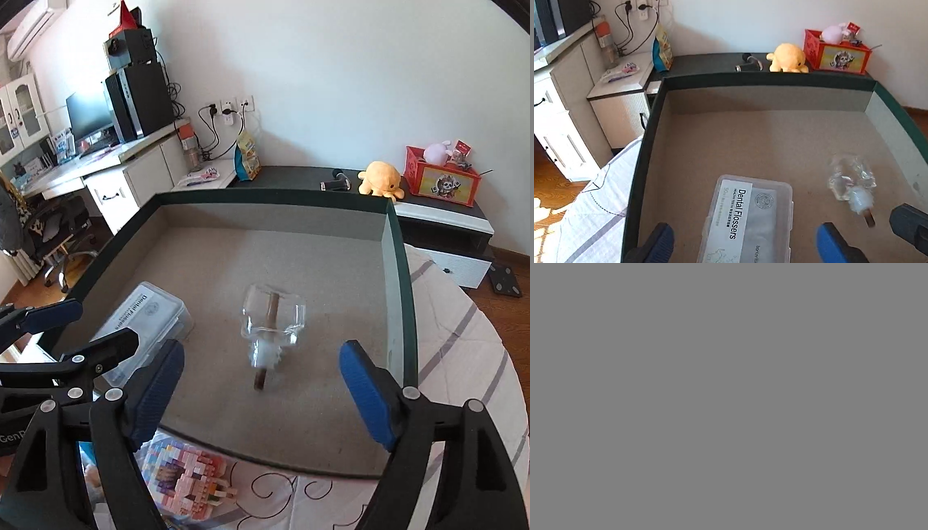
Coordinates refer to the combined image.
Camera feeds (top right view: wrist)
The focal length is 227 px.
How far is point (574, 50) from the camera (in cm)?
67.7
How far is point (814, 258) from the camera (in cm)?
16.6
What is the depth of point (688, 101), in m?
0.257
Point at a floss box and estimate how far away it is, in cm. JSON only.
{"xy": [744, 236], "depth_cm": 14.6}
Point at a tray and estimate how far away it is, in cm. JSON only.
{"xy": [645, 159], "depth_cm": 17.0}
